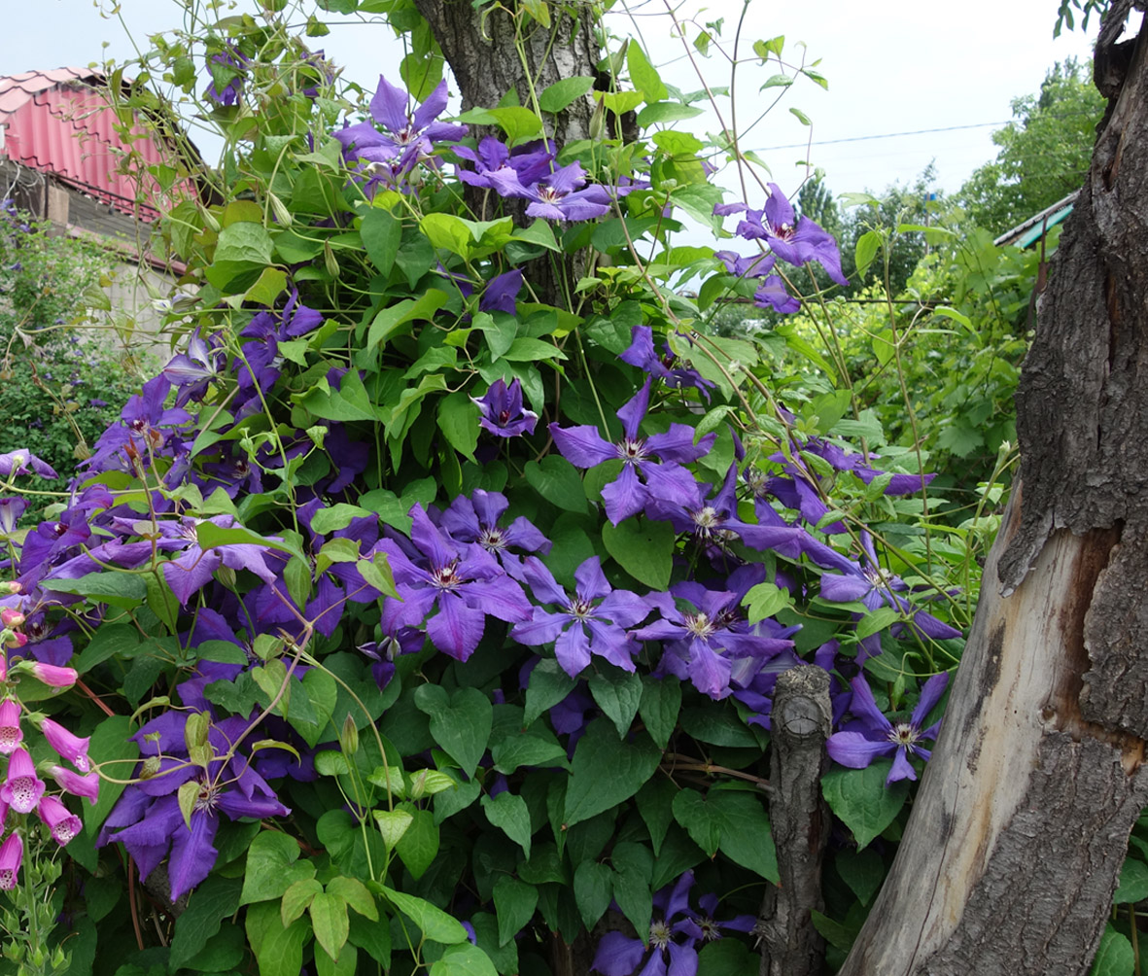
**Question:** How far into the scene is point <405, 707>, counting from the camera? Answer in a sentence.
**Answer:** Point <405, 707> appears at a camera distance of 0.897 metres.

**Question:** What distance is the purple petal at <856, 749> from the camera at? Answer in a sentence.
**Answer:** The purple petal at <856, 749> appears at a camera distance of 0.869 metres.

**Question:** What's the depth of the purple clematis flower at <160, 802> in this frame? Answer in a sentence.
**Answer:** The depth of the purple clematis flower at <160, 802> is 0.822 metres.

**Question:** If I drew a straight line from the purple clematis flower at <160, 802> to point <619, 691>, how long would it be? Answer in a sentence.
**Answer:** Going straight from the purple clematis flower at <160, 802> to point <619, 691> covers 0.327 metres.

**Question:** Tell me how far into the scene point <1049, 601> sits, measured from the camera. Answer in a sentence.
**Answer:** The camera is separated from point <1049, 601> by 0.789 metres.

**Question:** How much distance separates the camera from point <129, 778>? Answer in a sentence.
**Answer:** Looking through the camera, point <129, 778> is about 0.836 metres away.

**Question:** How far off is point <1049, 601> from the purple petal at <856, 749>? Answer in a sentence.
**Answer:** As the crow flies, the purple petal at <856, 749> to point <1049, 601> is 0.178 metres.

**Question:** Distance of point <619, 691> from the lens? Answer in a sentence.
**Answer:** The z-distance from the camera to point <619, 691> is 0.855 metres.

